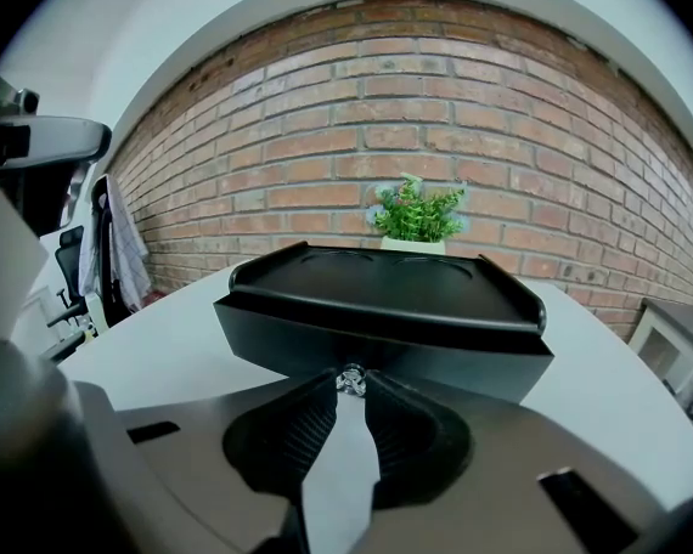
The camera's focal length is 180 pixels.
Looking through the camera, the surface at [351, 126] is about 32 centimeters away.
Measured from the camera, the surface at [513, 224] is 30 centimeters away.
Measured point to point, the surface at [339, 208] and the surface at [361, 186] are 7 centimeters apart.
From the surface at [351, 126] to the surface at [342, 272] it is 35 centimeters.
